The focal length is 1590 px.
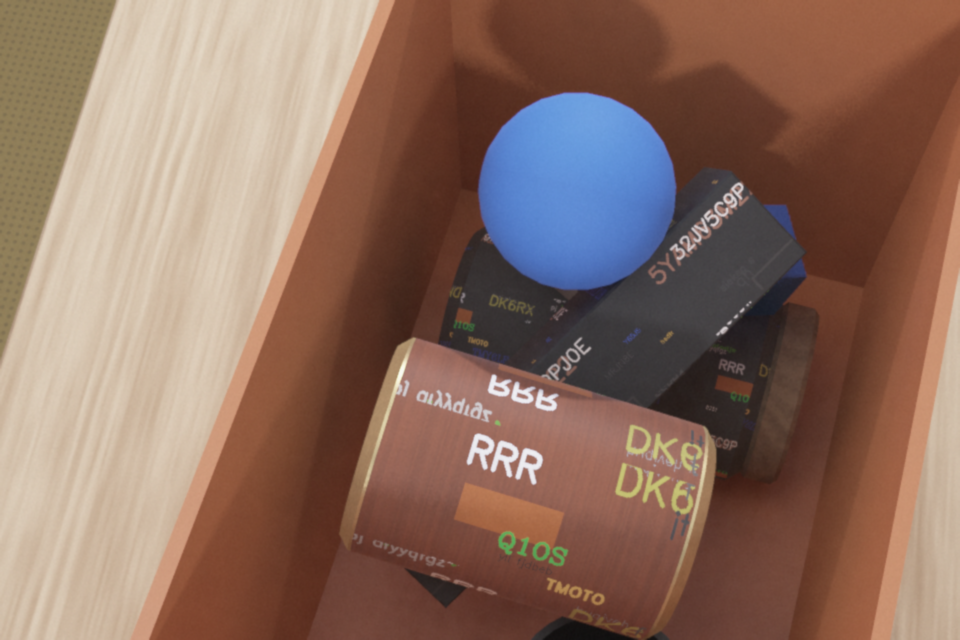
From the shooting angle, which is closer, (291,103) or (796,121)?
(796,121)

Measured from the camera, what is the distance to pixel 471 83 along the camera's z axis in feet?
2.173

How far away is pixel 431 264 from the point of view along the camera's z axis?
2.357ft

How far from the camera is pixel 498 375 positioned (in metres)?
0.517

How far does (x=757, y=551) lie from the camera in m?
0.669

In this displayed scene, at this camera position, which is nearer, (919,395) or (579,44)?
(919,395)

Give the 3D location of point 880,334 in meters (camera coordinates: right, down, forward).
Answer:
(0.152, 0.005, 0.603)

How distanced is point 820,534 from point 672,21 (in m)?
0.211

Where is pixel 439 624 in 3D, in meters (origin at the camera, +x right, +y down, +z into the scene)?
(-0.017, 0.126, 0.658)

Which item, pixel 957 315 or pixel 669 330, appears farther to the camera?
pixel 957 315

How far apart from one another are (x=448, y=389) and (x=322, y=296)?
5.9cm

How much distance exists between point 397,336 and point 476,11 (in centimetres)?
14.7

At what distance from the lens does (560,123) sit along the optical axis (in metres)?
0.516

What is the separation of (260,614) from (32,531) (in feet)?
0.544

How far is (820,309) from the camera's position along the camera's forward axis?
2.348ft

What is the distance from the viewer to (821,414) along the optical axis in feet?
2.277

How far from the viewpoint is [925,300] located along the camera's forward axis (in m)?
0.501
